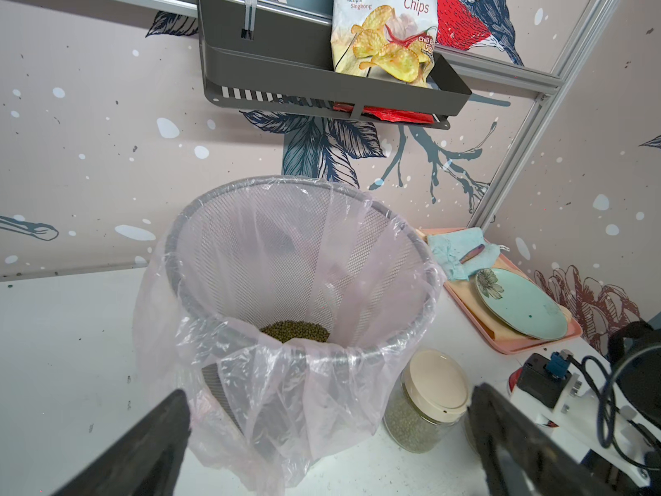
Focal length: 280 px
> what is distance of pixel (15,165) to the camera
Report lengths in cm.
Around 40.5 centimeters.
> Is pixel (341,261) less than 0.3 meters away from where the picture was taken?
no
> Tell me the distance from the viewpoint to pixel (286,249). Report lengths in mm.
Depth: 381 millimeters.
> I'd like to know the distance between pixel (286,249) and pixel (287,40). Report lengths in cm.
My estimate is 29.0 centimeters.
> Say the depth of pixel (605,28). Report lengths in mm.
About 607 millimeters.
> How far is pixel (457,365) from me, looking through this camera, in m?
Around 0.375 meters.
